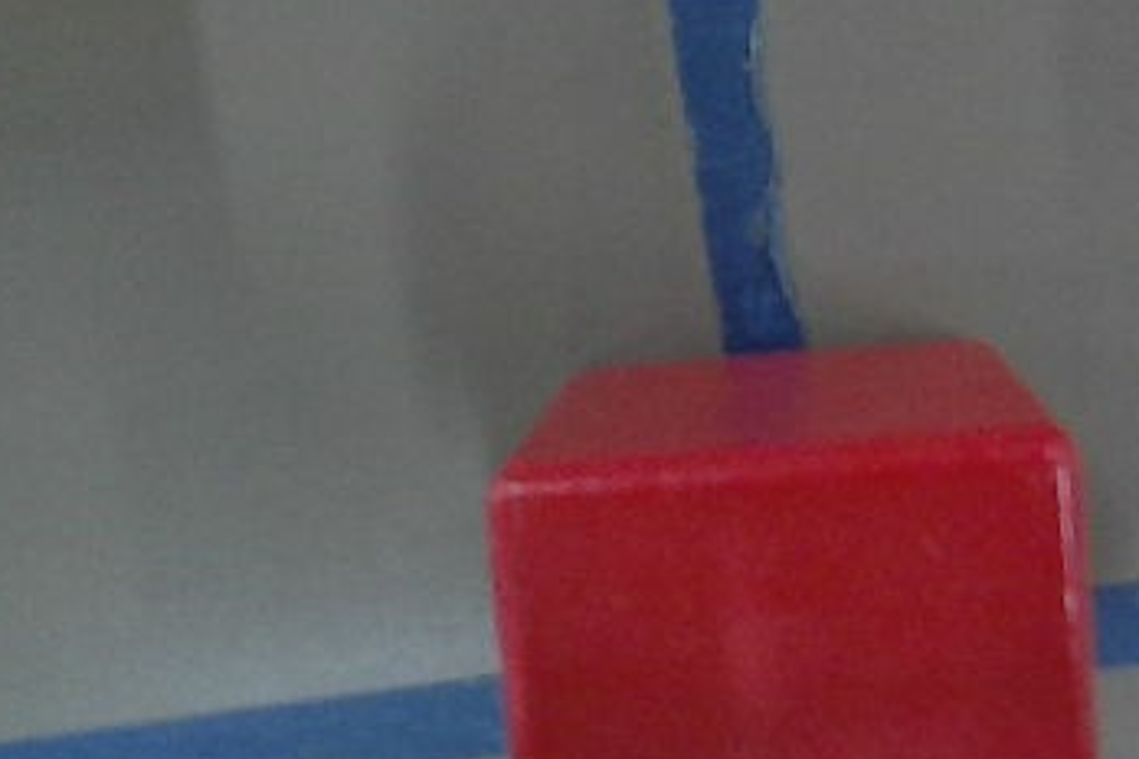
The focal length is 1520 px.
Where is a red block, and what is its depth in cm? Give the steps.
Pixel: (796, 593)
Edges: (510, 699), (1091, 659)
Apparent span = sqrt((1091 - 510)^2 + (699 - 659)^2) = 582 px
Physical span: about 4.9 cm
Distance = focal length * physical span / apparent span = 1520 * 4.9 / 582 = 12.8 cm
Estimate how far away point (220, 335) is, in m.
0.176
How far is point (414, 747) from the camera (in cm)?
18.2
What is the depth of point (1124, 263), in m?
0.169
